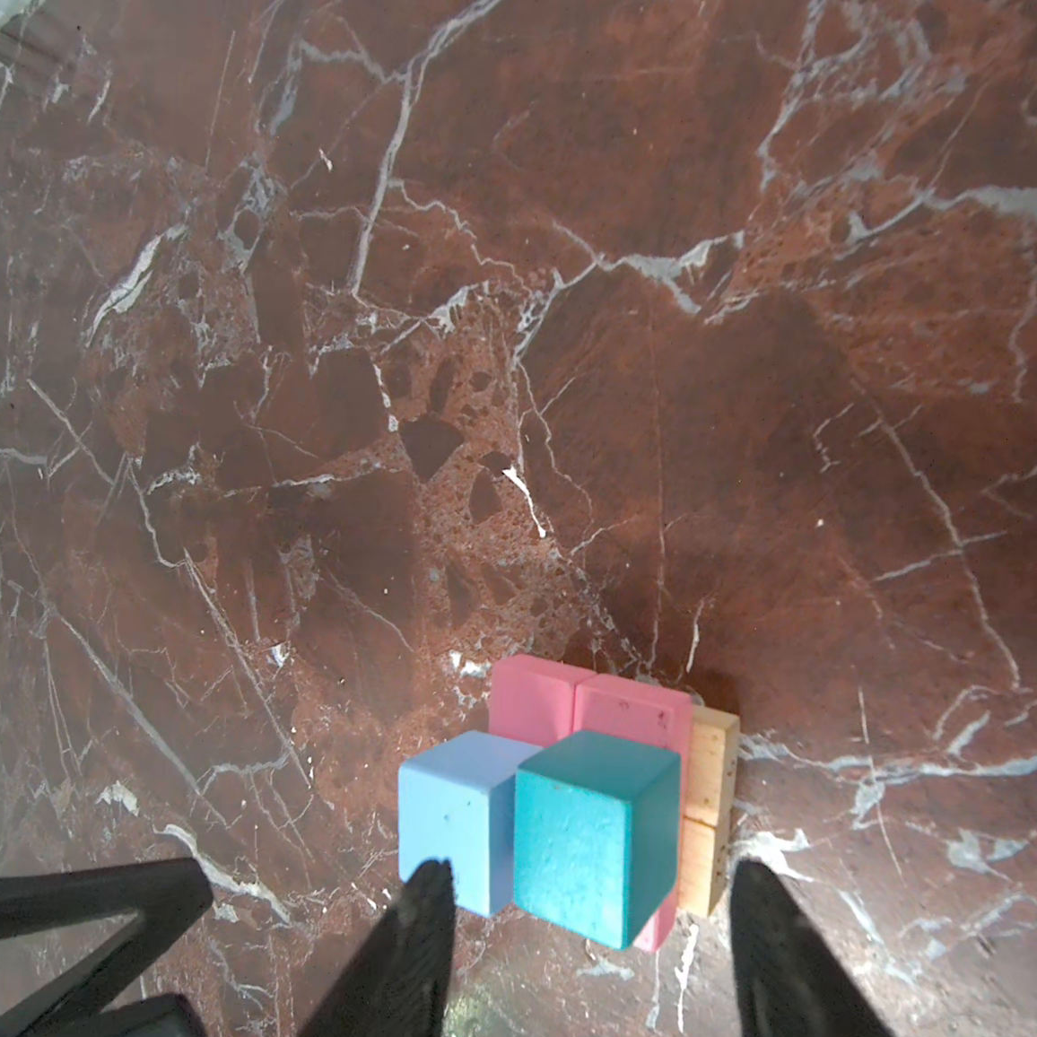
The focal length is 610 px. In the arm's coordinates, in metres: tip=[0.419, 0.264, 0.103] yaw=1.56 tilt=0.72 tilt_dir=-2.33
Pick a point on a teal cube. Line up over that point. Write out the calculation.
Teal cube: at (594, 831)
Where the gripper would land: (738, 744)
Gap right in the picture ≈ -0.015 m
Gap up in the picture ≈ -0.005 m
Picture right, in the arm's axes = (cos(yaw), sin(yaw)) = (cos(1.56), sin(1.56)) = (0.011, 1.000)
Picture up, in the arm's axes = (-sin(yaw), cos(yaw)) = (-1.000, 0.011)
Move = gap right · picture right + gap up · picture up = -0.015 · (0.011, 1.000) + (-0.005) · (-1.000, 0.011) = (0.005, -0.015) m
Goal = tip + move = (0.419, 0.264) + (0.005, -0.015) = (0.424, 0.249) m
Distance to move = √(0.005² + (-0.015)²) = 0.016 m
Already lined up (within 0.02 m)? 0.016 < 0.02, so yes
